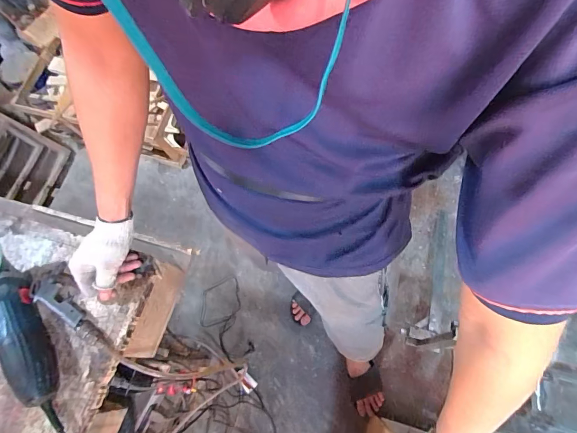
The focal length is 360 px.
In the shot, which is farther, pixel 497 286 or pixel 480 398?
pixel 480 398

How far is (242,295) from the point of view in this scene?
4.284 feet

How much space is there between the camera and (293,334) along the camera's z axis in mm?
1251

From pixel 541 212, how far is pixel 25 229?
764 millimetres

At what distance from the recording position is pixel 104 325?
1.909 ft

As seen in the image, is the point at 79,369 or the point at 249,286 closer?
the point at 79,369

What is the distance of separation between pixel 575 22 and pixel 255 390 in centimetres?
124.2

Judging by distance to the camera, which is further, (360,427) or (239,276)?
(239,276)

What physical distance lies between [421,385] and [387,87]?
3.847 ft

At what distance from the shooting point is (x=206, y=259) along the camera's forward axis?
1.344m

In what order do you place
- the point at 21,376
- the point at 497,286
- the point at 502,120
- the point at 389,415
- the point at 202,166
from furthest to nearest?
the point at 389,415
the point at 21,376
the point at 202,166
the point at 497,286
the point at 502,120

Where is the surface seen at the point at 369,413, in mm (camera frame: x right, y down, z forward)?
(250, 603, 1057)

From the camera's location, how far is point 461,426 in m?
0.374

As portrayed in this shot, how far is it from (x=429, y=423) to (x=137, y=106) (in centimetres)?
116.9

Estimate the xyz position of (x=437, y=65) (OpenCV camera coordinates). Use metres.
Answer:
(0.086, -0.086, 0.201)

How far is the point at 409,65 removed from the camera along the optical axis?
0.694 feet

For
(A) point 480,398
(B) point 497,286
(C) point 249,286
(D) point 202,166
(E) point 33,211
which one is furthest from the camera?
(C) point 249,286

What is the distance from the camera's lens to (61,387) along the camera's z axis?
550 mm

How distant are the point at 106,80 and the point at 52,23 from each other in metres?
1.394

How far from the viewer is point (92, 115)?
0.441 m

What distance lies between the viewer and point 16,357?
0.526m

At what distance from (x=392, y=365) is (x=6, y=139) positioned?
173.4 centimetres

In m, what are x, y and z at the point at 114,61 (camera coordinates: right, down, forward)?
(-0.192, -0.171, 0.412)
